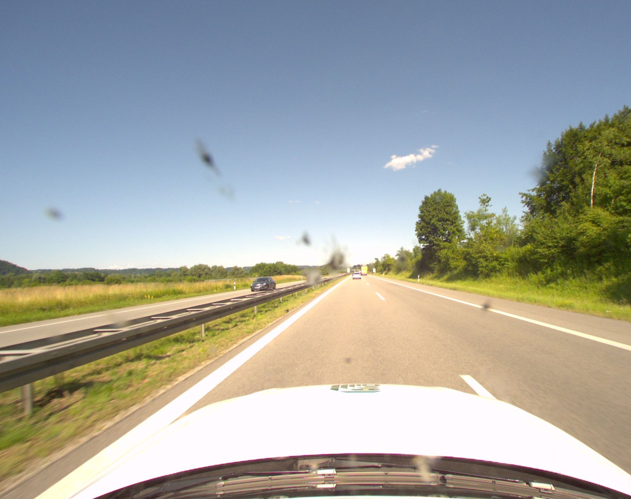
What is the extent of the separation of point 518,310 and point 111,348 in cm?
1168

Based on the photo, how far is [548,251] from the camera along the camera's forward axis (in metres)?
17.7

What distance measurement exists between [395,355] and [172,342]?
486 centimetres

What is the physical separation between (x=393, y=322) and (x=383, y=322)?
299 millimetres

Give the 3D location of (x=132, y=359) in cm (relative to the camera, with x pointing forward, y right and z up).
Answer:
(587, -331, -201)

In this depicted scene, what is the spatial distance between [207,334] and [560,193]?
1800 inches

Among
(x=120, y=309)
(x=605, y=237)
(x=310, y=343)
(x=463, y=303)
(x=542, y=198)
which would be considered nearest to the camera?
(x=310, y=343)

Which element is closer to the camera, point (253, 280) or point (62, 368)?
point (62, 368)

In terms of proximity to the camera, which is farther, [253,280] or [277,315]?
[253,280]

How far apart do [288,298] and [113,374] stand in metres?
11.8

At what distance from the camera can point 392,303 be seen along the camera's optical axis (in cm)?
1365

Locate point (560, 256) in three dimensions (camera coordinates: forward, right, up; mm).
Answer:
(17179, 15371, -391)

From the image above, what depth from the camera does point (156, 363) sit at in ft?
17.1

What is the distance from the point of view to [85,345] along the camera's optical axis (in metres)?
4.13

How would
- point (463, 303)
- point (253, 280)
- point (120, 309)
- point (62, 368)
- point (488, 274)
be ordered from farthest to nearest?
point (253, 280)
point (488, 274)
point (120, 309)
point (463, 303)
point (62, 368)

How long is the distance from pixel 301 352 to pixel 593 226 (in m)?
18.4

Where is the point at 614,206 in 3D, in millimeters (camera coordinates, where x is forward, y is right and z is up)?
(18136, 20024, 2901)

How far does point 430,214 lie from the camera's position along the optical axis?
4322 centimetres

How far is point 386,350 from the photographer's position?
5.49 m

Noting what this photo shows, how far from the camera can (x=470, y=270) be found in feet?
100

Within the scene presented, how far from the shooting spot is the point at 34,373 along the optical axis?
3509 mm

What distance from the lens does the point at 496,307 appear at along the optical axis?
11179 millimetres

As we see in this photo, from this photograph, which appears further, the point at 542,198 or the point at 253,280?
the point at 253,280
